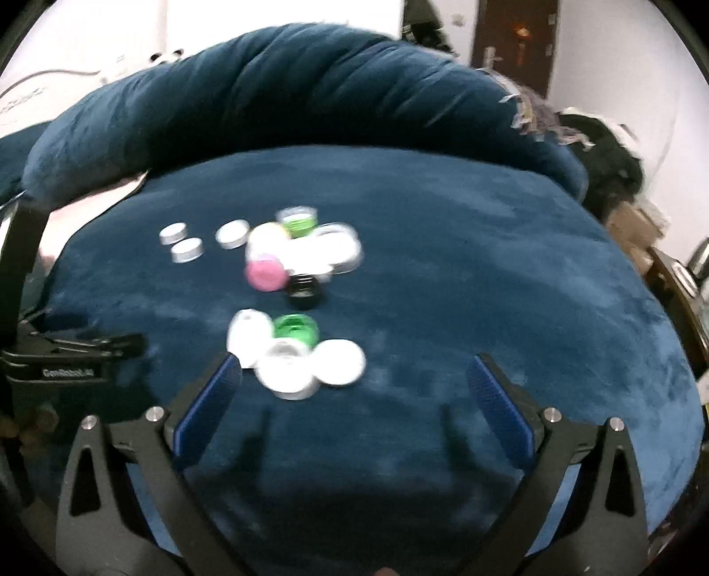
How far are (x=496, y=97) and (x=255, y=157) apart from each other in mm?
553

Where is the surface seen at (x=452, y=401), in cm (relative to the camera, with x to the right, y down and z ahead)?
(6.4, 7.4, 15.1)

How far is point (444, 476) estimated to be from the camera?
118 mm

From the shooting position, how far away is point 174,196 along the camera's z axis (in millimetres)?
393

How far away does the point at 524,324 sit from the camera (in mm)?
193

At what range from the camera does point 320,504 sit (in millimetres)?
108

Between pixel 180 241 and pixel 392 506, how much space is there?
12.80 inches

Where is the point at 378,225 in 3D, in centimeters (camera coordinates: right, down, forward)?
(3.3, -6.6, 31.0)

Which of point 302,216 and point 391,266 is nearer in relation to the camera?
point 391,266

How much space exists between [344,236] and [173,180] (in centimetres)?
45.6

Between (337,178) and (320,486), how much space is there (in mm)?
413

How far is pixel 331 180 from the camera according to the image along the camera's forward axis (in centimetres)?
41.7

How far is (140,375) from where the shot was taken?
157mm

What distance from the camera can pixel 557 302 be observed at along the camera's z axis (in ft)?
0.692

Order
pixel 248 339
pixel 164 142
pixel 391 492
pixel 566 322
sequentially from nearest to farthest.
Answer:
pixel 391 492 → pixel 248 339 → pixel 566 322 → pixel 164 142

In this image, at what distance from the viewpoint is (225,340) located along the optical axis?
187 mm

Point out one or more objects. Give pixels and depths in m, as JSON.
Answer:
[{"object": "green cap", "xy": [295, 330], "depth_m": 0.173}]

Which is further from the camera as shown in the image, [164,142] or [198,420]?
[164,142]
